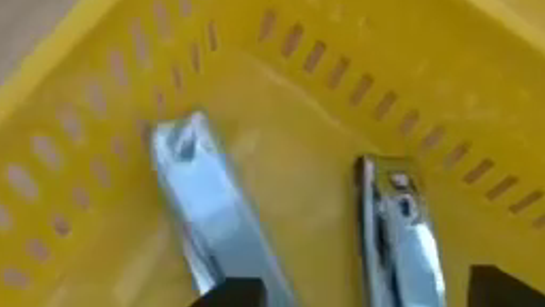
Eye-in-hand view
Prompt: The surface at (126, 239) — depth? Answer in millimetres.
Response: about 160 millimetres

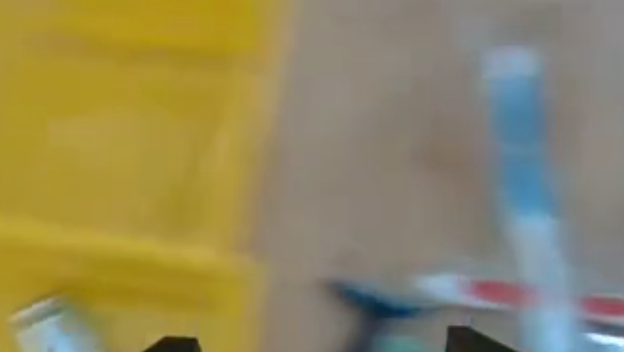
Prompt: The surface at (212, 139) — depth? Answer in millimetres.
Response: about 274 millimetres

